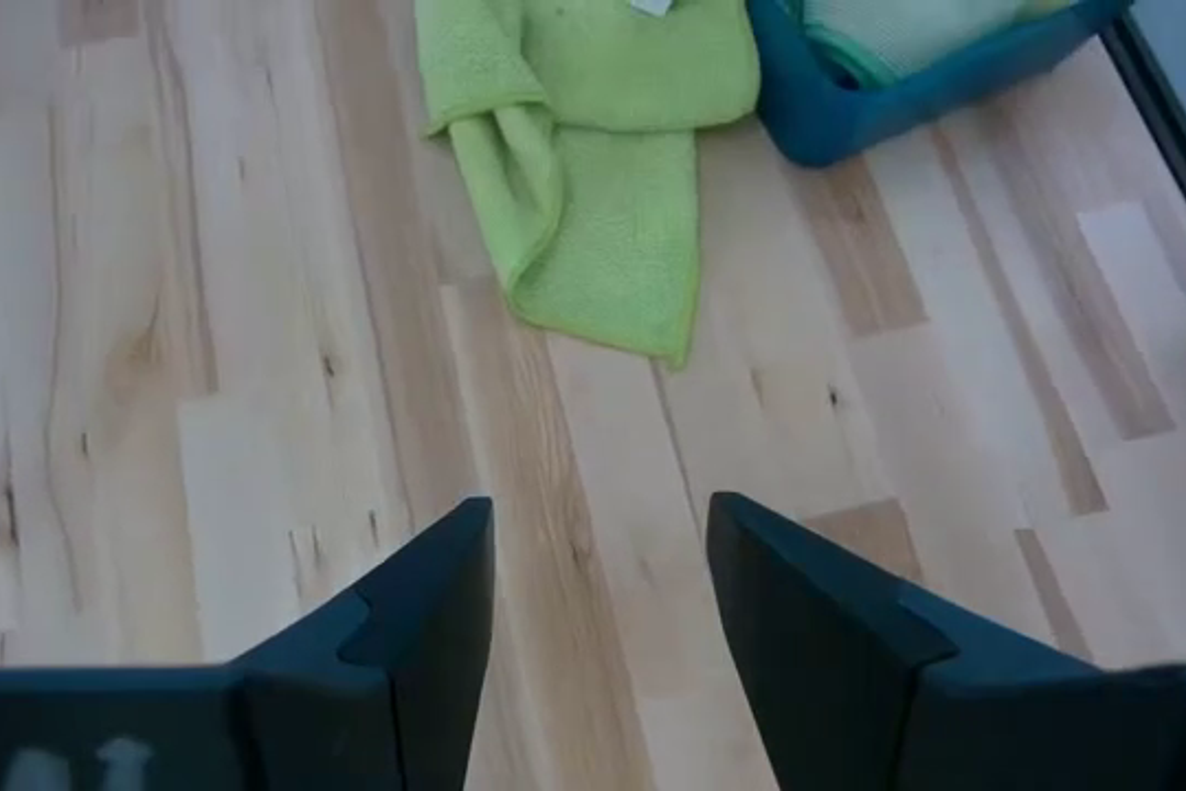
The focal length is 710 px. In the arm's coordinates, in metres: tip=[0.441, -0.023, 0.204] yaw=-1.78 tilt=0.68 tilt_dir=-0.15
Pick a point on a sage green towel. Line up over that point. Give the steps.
Sage green towel: pixel (884, 36)
Spot straight below the gripper: (578, 602)
Error right in the picture ≈ 0.135 m
Error up in the picture ≈ 0.231 m
Picture right, in the arm's axes = (cos(yaw), sin(yaw)) = (cos(-1.78), sin(-1.78)) = (-0.208, -0.978)
Picture up, in the arm's axes = (-sin(yaw), cos(yaw)) = (0.978, -0.208)
Move = error right × picture right + error up × picture up = 0.135 × (-0.208, -0.978) + 0.231 × (0.978, -0.208) = (0.198, -0.180) m
New position = tip + move = (0.441, -0.023) + (0.198, -0.180) = (0.639, -0.203) m
Length of the move = √(0.198² + (-0.180)²) = 0.268 m
Lined up already (within 0.02 m)? 0.268 ≥ 0.02, so no
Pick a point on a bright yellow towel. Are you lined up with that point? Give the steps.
Bright yellow towel: pixel (576, 86)
Spot straight below the gripper: (578, 602)
Error right in the picture ≈ 0.004 m
Error up in the picture ≈ 0.246 m
Picture right, in the arm's axes = (cos(yaw), sin(yaw)) = (cos(-1.78), sin(-1.78)) = (-0.208, -0.978)
Picture up, in the arm's axes = (-sin(yaw), cos(yaw)) = (0.978, -0.208)
Move = error right × picture right + error up × picture up = 0.004 × (-0.208, -0.978) + 0.246 × (0.978, -0.208) = (0.240, -0.055) m
New position = tip + move = (0.441, -0.023) + (0.240, -0.055) = (0.681, -0.078) m
Length of the move = √(0.240² + (-0.055)²) = 0.246 m
Lined up (within 0.02 m)? 0.246 ≥ 0.02, so no
